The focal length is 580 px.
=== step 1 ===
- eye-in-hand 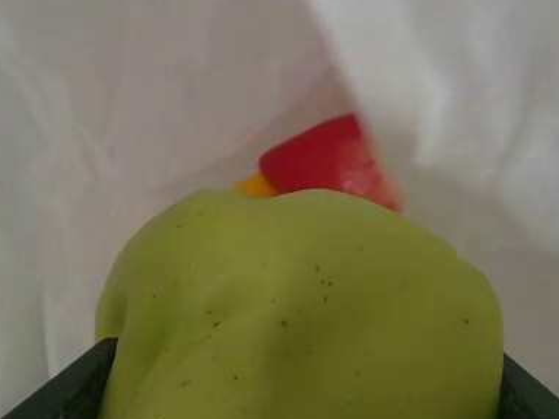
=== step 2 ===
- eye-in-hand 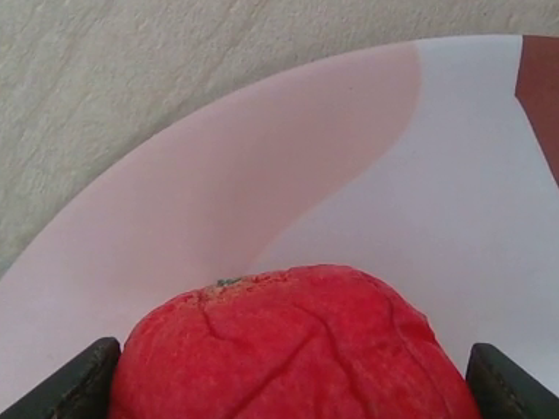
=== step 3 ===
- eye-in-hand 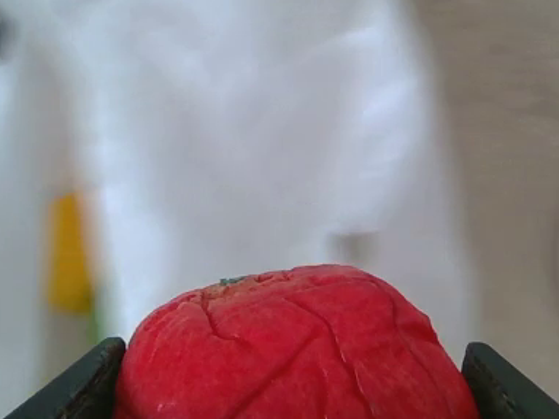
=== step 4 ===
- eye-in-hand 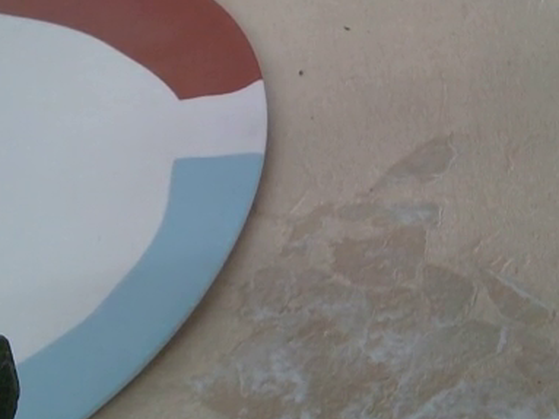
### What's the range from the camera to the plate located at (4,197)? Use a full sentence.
The image puts the plate located at (4,197) at a depth of 0.20 m.

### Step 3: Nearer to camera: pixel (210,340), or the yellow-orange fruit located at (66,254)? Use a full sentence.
Of pixel (210,340) and the yellow-orange fruit located at (66,254), the lower depth value goes to pixel (210,340).

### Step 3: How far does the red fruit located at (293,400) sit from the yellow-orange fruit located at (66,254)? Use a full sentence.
Going straight from the yellow-orange fruit located at (66,254) to the red fruit located at (293,400) covers 0.31 m.

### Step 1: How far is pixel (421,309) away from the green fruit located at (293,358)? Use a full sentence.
Going straight from pixel (421,309) to the green fruit located at (293,358) covers 0.02 m.

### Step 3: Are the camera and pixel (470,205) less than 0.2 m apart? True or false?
false

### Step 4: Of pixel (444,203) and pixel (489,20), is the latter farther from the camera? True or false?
true

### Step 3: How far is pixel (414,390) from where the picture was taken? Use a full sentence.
Measured from the camera, pixel (414,390) is 0.07 m away.

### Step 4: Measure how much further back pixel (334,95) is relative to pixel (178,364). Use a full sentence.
Behind pixel (178,364), at a greater camera distance, sits pixel (334,95), by 0.05 m.

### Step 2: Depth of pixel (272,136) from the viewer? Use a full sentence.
The image puts pixel (272,136) at a depth of 0.12 m.

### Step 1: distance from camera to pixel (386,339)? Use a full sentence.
Relative to the camera, pixel (386,339) sits at a depth of 0.08 m.

